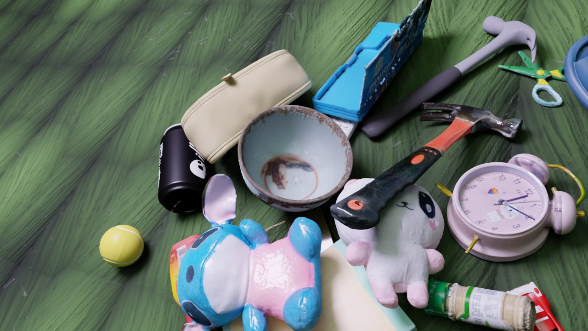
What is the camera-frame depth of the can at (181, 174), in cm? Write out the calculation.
Edges: (179, 123), (176, 213)
Physical span across the view ≈ 15.2 cm
Span in the image = √((179 − 176)² + (213 − 123)²) = 90 px
Focal length ≈ 420 px
Distance from the camera = focal length × physical span ÷ span in the image = 420 × 15.2 ÷ 90 = 70.9 cm
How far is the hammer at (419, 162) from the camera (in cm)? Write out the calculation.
Edges: (330, 214), (491, 112)
Physical span across the view ≈ 23.7 cm
Span in the image = √((491 − 330)² + (214 − 112)²) = 191 px
Distance from the camera = focal length × physical span ÷ span in the image = 420 × 23.7 ÷ 191 = 52.1 cm
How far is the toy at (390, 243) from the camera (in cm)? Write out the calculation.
Edges: (415, 184), (415, 307)
Physical span across the view ≈ 14.7 cm
Span in the image = 307 − 184 = 123 px
Distance from the camera = focal length × physical span ÷ span in the image = 420 × 14.7 ÷ 123 = 50.2 cm
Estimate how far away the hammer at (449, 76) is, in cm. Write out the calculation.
Edges: (363, 124), (536, 39)
Physical span across the view ≈ 30.8 cm
Span in the image = √((536 − 363)² + (124 − 39)²) = 193 px
Distance from the camera = focal length × physical span ÷ span in the image = 420 × 30.8 ÷ 193 = 67.0 cm
